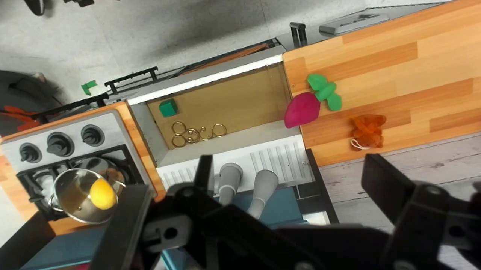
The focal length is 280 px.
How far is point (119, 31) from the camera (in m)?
1.08
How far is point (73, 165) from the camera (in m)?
0.62
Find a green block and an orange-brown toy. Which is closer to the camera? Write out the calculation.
Green block: pixel (167, 107), depth ≈ 63.9 cm
Orange-brown toy: pixel (368, 139), depth ≈ 49.5 cm
Comparison: 49.5 < 63.9
Closer: orange-brown toy
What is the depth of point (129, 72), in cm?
115.3
